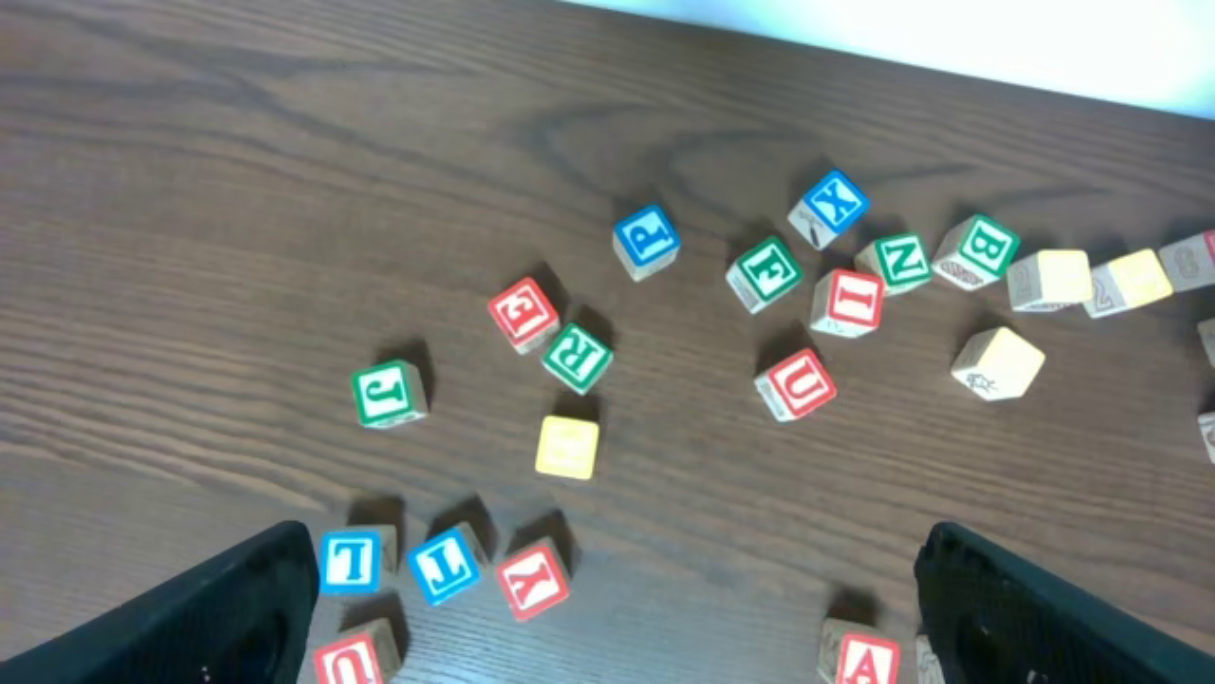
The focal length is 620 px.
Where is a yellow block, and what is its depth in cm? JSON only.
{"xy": [566, 449], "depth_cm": 33.2}
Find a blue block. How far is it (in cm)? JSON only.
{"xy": [352, 550], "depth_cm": 32.0}
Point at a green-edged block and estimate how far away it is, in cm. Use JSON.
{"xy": [576, 360], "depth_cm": 34.0}
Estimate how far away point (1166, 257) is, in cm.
38.6
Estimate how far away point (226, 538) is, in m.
0.35
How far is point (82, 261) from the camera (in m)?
0.38
